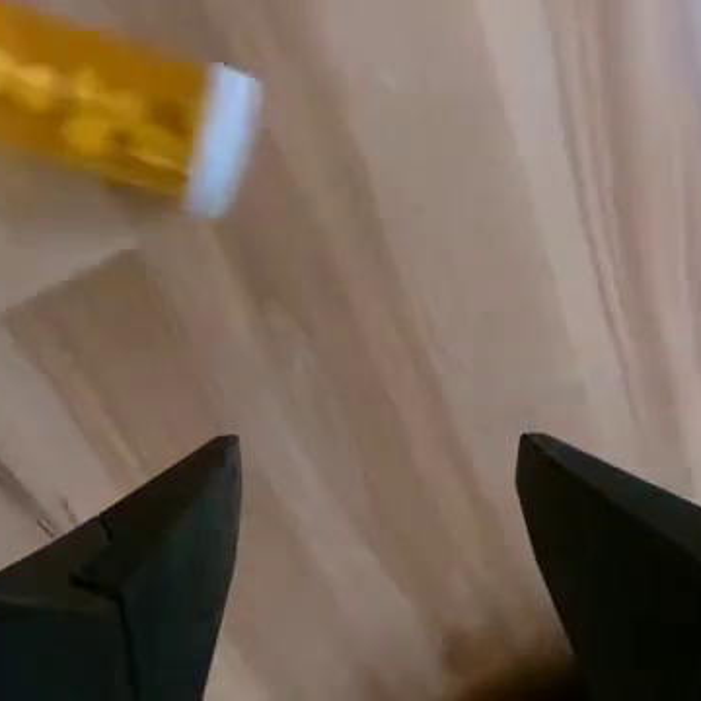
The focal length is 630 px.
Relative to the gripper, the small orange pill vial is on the left.
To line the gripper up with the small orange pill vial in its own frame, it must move 61 mm up.
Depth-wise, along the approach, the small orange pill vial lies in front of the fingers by 21 mm.
